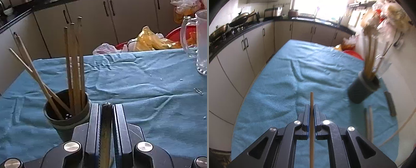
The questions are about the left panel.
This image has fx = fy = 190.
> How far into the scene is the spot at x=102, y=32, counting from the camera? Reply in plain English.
That's 159.4 cm.
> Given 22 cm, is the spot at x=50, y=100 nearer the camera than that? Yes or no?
no
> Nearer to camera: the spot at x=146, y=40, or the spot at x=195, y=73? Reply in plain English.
The spot at x=195, y=73, I think.
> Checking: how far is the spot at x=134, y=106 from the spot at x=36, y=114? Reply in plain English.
Approximately 25.1 cm.
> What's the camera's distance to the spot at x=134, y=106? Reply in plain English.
Somewhere near 42.1 cm.
